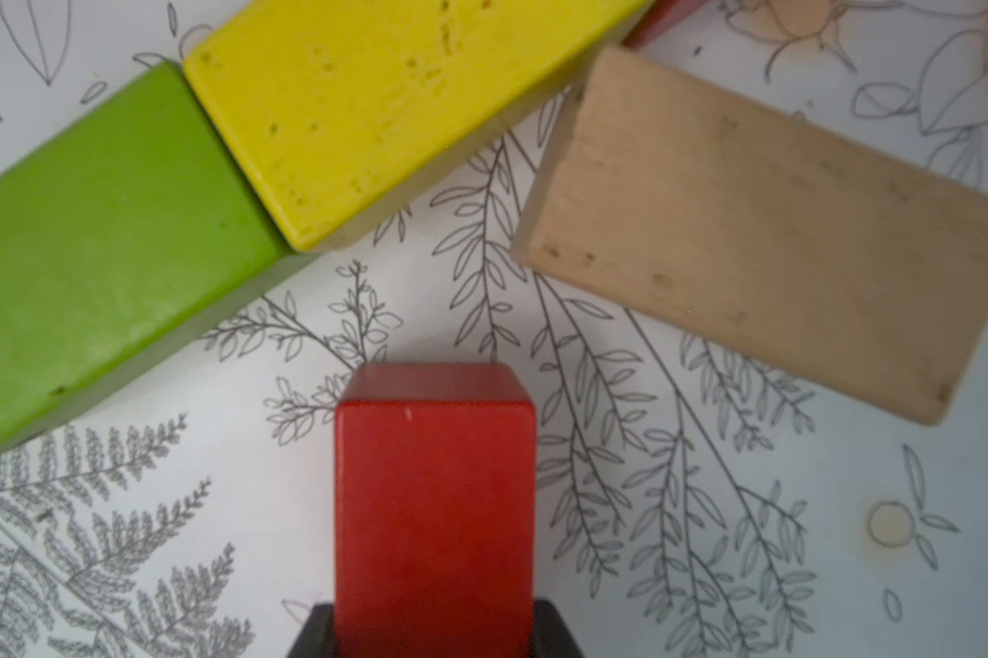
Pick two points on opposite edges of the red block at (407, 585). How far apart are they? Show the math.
Physical size ≈ 2.8 cm
Edges: (336, 585), (531, 586)
Size in pixels = √((531 − 336)² + (586 − 585)²) = 195 px
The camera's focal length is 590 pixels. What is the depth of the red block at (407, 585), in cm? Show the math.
Distance = focal length × physical size / size in pixels = 590 × 2.8 / 195 = 8.5 cm
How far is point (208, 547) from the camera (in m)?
0.116
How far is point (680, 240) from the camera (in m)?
0.079
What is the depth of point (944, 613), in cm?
11.0
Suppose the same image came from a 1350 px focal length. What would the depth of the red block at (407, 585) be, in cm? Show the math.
Distance = focal length × physical size / size in pixels = 1350 × 2.8 / 195 = 19.4 cm
